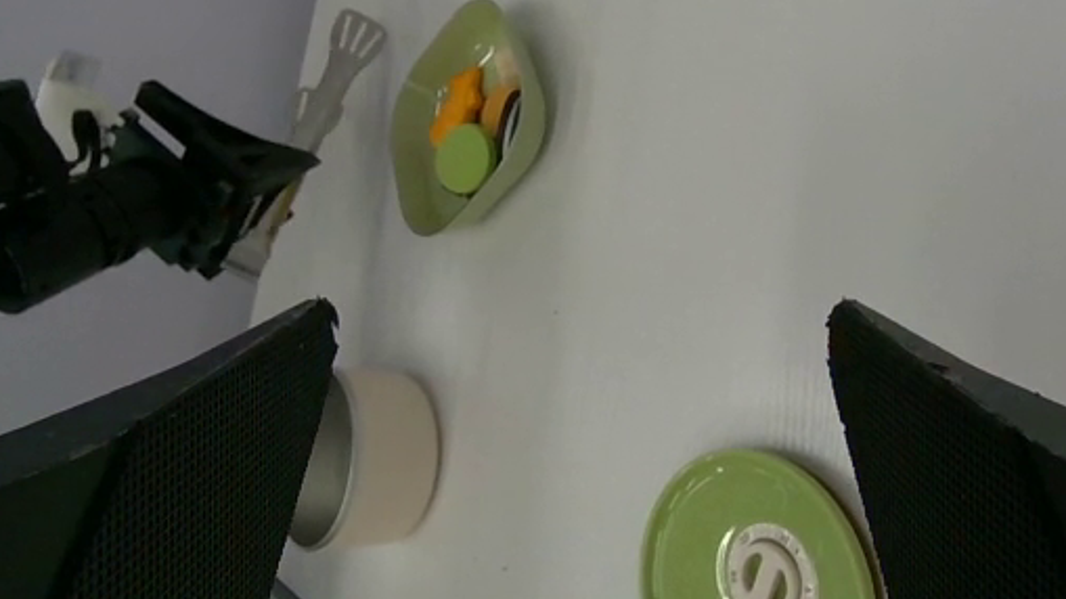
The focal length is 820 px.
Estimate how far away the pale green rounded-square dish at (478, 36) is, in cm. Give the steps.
Real span ≈ 15.2 cm
Opposite edges: (468, 3), (468, 223)
Span in pixels = 223 − 3 = 220 px
Depth = focal length × real span / span in pixels = 820 × 15.2 / 220 = 56.7 cm
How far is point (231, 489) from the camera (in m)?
0.11
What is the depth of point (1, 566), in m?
0.07
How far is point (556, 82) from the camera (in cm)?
52.4
